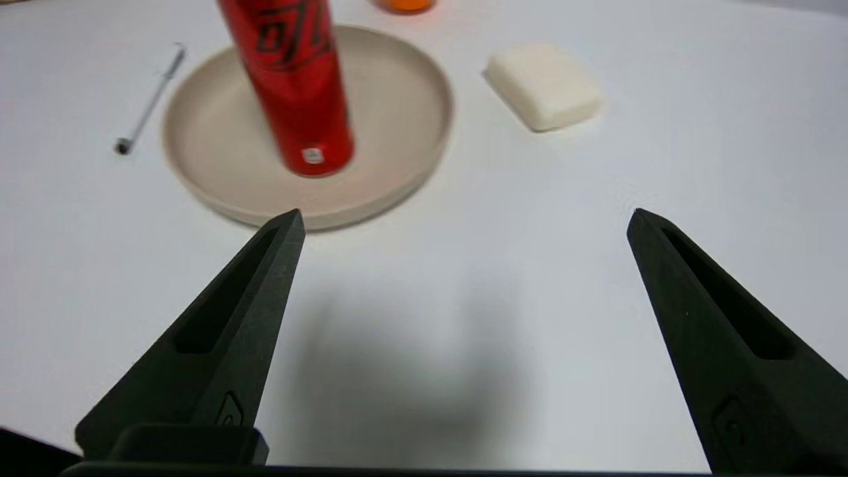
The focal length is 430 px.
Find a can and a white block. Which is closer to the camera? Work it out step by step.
Can: at (281, 28), depth ≈ 21.8 cm
White block: at (540, 80), depth ≈ 35.2 cm
Comparison: 21.8 < 35.2
Closer: can
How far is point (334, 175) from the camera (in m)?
0.316
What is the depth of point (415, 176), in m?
0.287
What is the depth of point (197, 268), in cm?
27.3
